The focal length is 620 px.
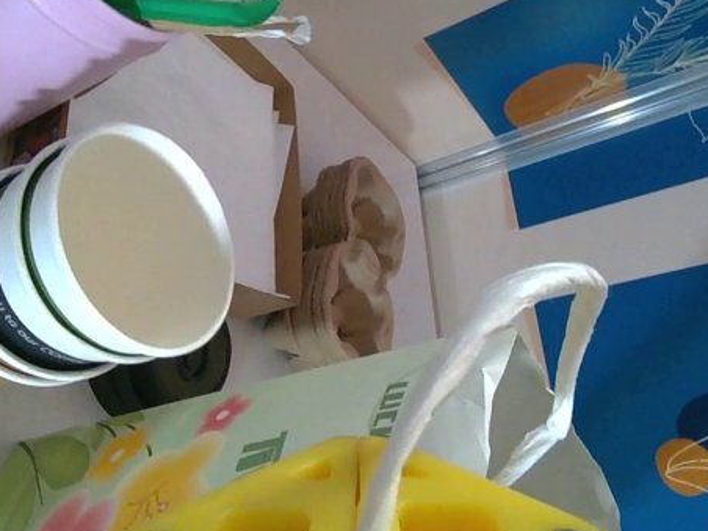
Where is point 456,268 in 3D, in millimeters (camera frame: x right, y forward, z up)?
(154, 930, -4)

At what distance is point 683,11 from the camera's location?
0.701 metres

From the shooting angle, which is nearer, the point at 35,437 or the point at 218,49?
the point at 35,437

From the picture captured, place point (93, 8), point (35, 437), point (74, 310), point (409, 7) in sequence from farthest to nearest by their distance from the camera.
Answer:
point (409, 7) → point (35, 437) → point (93, 8) → point (74, 310)

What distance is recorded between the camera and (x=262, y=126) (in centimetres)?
52.2

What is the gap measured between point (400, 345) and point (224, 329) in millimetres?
368

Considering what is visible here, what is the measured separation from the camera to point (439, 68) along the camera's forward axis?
0.763 m

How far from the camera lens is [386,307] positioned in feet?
1.827

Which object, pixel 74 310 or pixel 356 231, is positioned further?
pixel 356 231

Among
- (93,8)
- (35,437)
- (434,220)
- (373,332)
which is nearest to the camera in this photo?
(93,8)

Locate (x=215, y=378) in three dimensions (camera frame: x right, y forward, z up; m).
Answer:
(-0.088, 0.394, -0.071)

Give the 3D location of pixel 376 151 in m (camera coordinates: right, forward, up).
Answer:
(0.031, 0.834, 0.156)

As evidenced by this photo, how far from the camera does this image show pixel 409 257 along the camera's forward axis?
32.88 inches

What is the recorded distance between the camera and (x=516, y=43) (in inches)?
28.75

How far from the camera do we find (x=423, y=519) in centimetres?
7.3

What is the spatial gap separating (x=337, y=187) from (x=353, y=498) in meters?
0.490

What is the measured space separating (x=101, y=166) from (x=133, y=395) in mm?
181

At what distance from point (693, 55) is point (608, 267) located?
0.951ft

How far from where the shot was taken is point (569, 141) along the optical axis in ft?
2.913

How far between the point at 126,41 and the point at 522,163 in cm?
76.4

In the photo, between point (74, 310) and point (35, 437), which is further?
point (35, 437)

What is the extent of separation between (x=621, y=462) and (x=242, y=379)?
1.673ft

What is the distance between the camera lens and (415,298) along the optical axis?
815 mm
